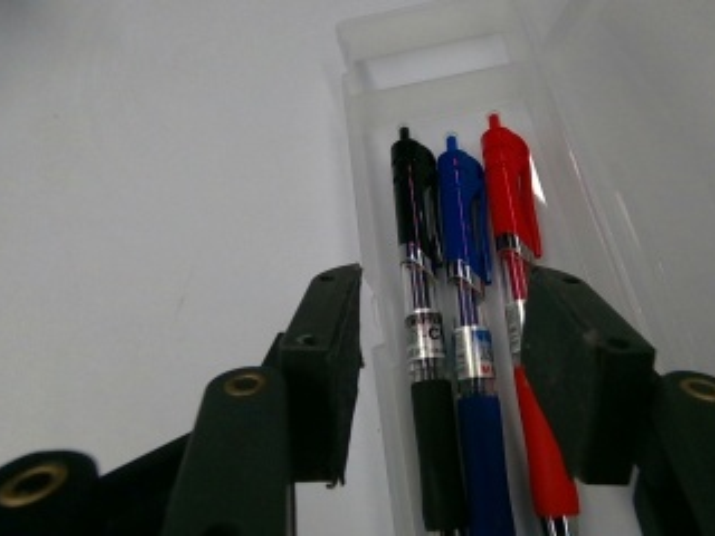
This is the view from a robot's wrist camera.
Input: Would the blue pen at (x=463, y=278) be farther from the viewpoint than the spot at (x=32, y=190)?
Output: No.
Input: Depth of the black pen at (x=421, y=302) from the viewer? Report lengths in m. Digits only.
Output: 0.149
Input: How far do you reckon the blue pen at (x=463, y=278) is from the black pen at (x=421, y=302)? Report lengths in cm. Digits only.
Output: 1.6
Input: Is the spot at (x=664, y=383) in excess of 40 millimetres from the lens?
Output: Yes.
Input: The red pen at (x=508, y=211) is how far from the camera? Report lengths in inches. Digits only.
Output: 6.2
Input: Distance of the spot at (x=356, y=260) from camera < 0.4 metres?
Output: Yes.
